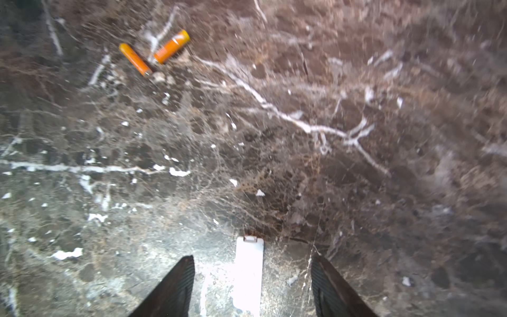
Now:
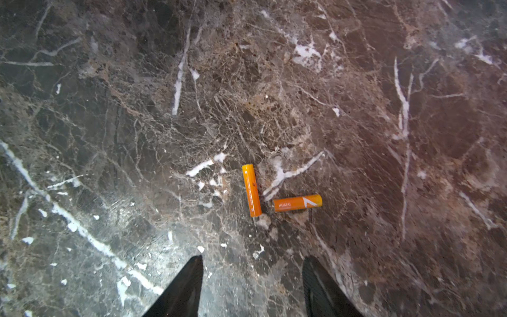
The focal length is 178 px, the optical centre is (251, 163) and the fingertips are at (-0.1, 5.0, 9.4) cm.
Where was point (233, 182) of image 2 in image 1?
[123, 67]
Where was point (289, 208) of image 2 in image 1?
[167, 53]
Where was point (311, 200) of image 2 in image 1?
[178, 35]
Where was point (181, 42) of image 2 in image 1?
[40, 7]
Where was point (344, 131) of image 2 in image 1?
out of view
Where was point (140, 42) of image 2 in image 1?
[13, 27]
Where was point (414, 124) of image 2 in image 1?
out of view
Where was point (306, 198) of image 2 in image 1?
[174, 37]
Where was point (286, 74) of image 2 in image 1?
out of view
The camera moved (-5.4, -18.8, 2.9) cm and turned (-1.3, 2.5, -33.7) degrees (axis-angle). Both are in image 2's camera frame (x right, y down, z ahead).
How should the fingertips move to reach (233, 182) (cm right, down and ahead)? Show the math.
Same point in image 1: (123, 67)
Lens distortion: small
Corrected for the turn = (123, 67) rotated by (1.3, -2.5, 33.7) degrees = (189, 0)
Shift in y = 0 - 182 = -182 px
Pixels from centre = 0 - 163 = -163 px
Depth = (focal length · move down - pixels from centre · move ahead) / shift = (178 · (-18.8) - (-163) · 2.9) / (-182) = (-3346.4 - (-472.7)) / (-182) = -2873.7 / (-182) = 15.8 cm
Right of the camera ≈ -1.6 cm
Down from the camera ≈ 1.5 cm
From the fingertips = (right, down, depth) - fingertips = (-1.6, 1.5, 15.8) - (-0.1, 5.0, 9.4) = (-1.5, -3.5, 6.4) cm
Would the fingertips close on that exact spot? no
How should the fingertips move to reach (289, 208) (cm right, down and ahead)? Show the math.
Same point in image 1: (167, 53)
Lens distortion: small
Corrected for the turn = (167, 53) rotated by (1.3, -2.5, 33.7) degrees = (236, 15)
Shift in y = 15 - 208 = -193 px
Pixels from centre = 15 - 163 = -148 px
Depth = (focal length · move down - pixels from centre · move ahead) / shift = (178 · (-18.8) - (-148) · 2.9) / (-193) = (-3346.4 - (-429.2)) / (-193) = -2917.2 / (-193) = 15.1 cm
Right of the camera ≈ 3.2 cm
Down from the camera ≈ 3.6 cm
From the fingertips = (right, down, depth) - fingertips = (3.2, 3.6, 15.1) - (-0.1, 5.0, 9.4) = (3.3, -1.4, 5.7) cm
Would the fingertips close on that exact spot? no
